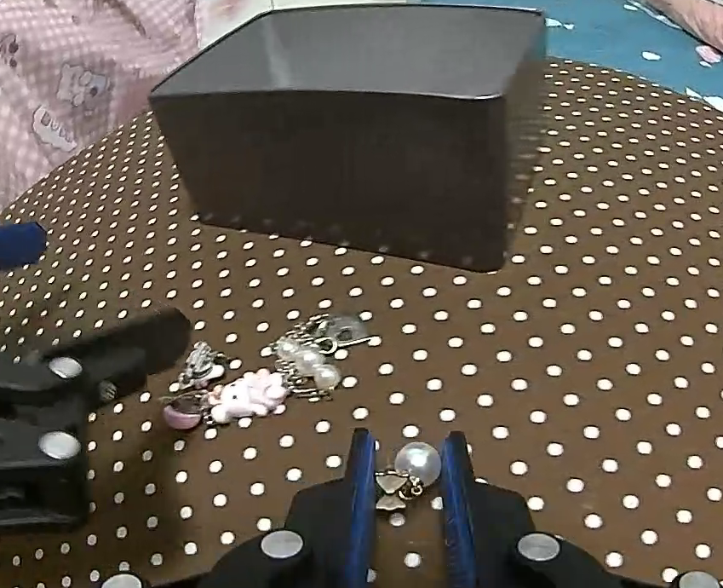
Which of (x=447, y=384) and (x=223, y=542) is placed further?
(x=447, y=384)

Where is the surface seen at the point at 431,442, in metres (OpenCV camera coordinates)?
(0.019, 0.042, 0.144)

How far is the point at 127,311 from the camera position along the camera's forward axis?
20.5 cm

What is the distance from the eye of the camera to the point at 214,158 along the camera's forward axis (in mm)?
200

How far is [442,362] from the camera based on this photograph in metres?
0.162

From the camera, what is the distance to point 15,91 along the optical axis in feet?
2.009

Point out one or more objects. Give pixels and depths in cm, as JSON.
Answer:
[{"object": "brown polka-dot tablecloth", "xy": [705, 358], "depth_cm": 14.3}, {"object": "dark grey rectangular box", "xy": [356, 162], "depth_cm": 17.3}]

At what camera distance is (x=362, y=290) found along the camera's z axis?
0.190 metres

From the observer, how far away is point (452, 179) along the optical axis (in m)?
0.161

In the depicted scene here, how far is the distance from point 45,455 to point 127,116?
102.3 centimetres

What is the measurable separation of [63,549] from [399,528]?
0.110 meters

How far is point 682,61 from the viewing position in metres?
0.882

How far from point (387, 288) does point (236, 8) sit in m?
1.393

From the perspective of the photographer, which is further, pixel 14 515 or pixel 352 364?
pixel 352 364

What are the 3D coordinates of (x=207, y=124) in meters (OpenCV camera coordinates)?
(-0.059, -0.064, 0.187)

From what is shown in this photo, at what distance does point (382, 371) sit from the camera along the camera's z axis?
0.165 m

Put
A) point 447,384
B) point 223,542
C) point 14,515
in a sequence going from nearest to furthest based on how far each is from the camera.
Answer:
1. point 14,515
2. point 223,542
3. point 447,384

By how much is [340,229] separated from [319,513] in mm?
133
